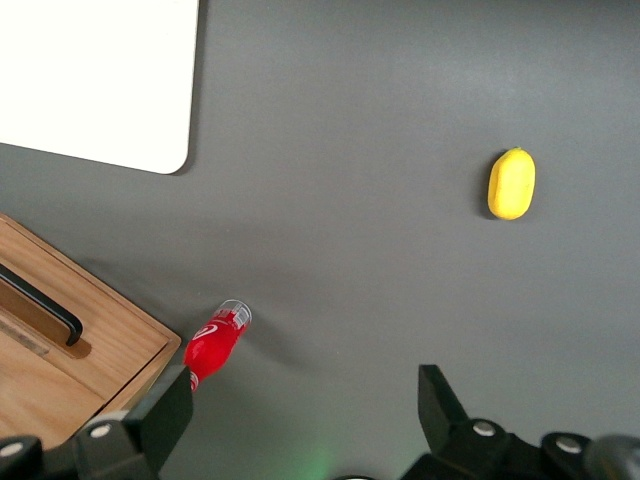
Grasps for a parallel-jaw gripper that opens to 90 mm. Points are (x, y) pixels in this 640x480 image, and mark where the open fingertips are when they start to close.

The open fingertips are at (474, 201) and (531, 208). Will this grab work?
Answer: Yes

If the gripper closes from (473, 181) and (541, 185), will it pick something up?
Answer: Yes

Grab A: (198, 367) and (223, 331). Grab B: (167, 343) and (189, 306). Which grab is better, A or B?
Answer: A

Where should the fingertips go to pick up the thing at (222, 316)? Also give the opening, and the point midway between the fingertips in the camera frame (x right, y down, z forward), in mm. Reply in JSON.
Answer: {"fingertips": [[177, 345], [237, 357]], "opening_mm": 78, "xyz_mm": [-147, 139, 480]}

